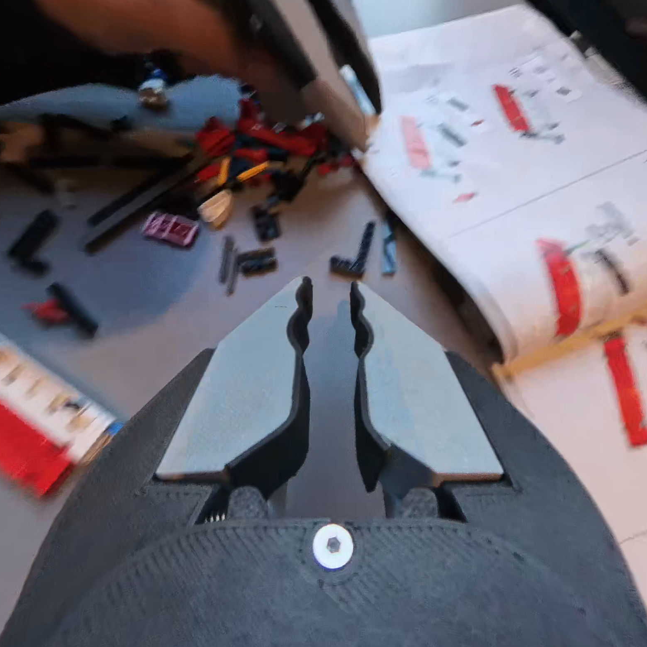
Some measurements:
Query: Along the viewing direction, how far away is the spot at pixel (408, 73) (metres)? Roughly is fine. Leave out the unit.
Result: 0.26
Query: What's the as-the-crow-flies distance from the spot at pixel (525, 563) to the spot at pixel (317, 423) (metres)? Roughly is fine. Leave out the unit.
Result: 0.14
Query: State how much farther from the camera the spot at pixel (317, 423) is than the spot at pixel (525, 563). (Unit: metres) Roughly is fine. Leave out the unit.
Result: 0.14
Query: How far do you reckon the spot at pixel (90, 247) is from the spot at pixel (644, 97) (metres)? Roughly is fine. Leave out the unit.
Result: 0.44
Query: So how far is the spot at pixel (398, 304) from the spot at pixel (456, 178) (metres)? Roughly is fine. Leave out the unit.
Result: 0.09
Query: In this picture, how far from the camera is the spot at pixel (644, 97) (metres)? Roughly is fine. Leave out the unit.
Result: 0.26
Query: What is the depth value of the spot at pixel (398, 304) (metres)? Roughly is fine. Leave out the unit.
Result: 0.21
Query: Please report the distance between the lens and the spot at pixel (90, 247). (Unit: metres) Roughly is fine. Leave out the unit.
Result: 0.23
